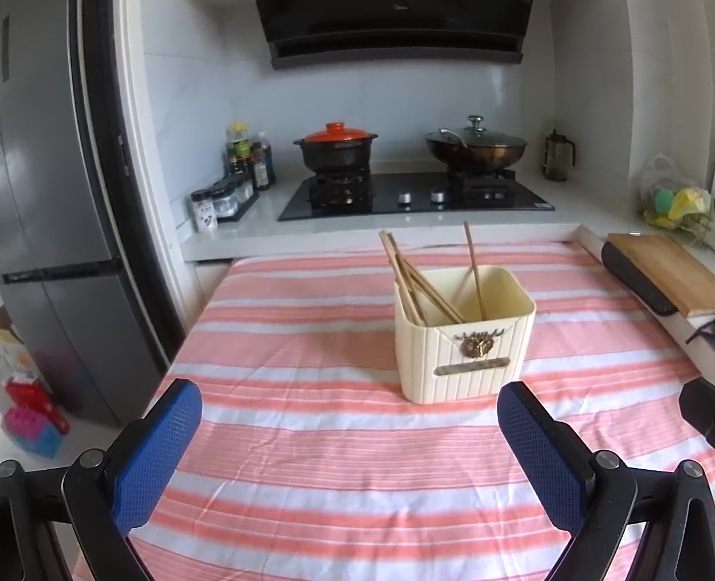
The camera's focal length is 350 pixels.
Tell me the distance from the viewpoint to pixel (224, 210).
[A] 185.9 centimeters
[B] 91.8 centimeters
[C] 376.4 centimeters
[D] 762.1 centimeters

[B] 91.8 centimeters

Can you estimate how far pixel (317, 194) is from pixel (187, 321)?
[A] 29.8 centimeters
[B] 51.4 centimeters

[B] 51.4 centimeters

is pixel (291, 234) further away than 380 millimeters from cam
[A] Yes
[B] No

[A] Yes

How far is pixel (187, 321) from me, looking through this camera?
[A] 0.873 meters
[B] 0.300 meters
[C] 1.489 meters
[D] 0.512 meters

[A] 0.873 meters

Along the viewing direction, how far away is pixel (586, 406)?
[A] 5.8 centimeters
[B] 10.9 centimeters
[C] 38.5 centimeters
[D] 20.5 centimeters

[C] 38.5 centimeters

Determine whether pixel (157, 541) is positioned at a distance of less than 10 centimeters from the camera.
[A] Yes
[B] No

[B] No

